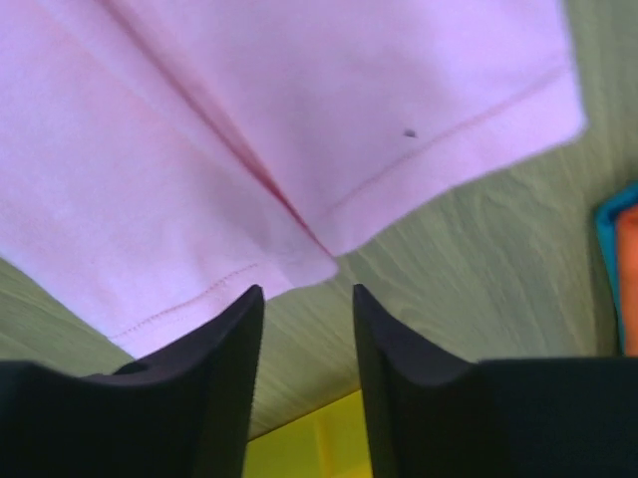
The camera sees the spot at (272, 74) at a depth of 5 inches.
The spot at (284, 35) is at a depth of 5 inches.
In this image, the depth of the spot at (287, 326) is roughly 8 inches.
